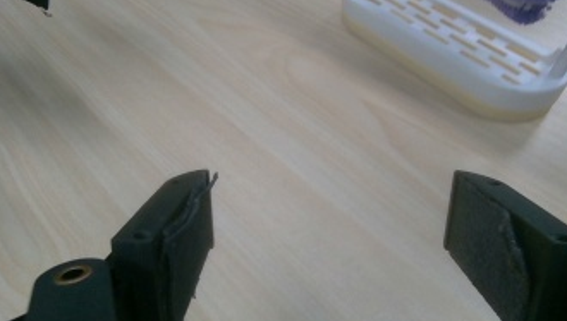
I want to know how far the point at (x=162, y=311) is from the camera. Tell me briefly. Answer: Looks like 2.7 in.
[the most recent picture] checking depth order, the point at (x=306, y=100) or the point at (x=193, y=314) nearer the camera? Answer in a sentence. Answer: That would be the point at (x=193, y=314).
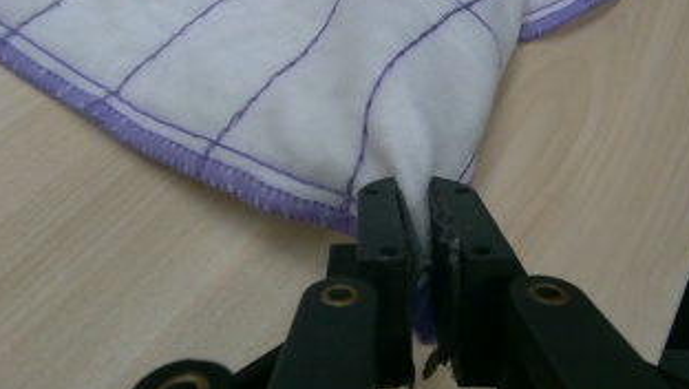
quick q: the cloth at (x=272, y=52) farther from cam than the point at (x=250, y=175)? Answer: yes
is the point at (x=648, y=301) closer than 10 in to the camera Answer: yes
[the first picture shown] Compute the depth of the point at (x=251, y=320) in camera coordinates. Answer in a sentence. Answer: That's 6.5 in.
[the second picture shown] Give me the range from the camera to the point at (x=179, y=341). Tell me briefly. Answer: Looks like 4.8 in.
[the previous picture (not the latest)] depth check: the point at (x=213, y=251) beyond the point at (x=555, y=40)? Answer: no
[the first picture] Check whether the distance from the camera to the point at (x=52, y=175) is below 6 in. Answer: no
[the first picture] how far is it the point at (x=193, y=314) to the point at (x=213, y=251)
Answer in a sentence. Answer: The distance is about 1.2 in.
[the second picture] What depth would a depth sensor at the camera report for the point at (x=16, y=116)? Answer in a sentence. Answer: It's 5.9 in away.
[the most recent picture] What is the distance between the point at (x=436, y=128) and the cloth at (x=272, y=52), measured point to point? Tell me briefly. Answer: Close to 2.7 in.
